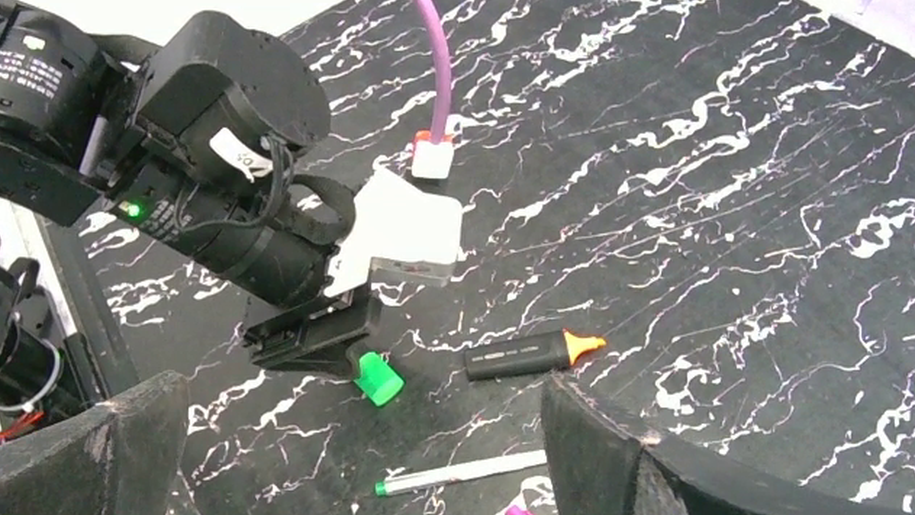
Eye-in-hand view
(1) In standard pixel coordinates, does the orange-tipped marker at x=537, y=354 have a larger x-coordinate than the green cap at x=379, y=383?
Solution: yes
(2) If I put my fingers on the right side of the green cap at x=379, y=383, from the camera's view, are they between the green cap at x=379, y=383 and the orange-tipped marker at x=537, y=354?
Solution: yes
(3) To bring the white pen at x=486, y=467 within the gripper's grasp, should the gripper travel toward the camera image's left side?
Solution: no
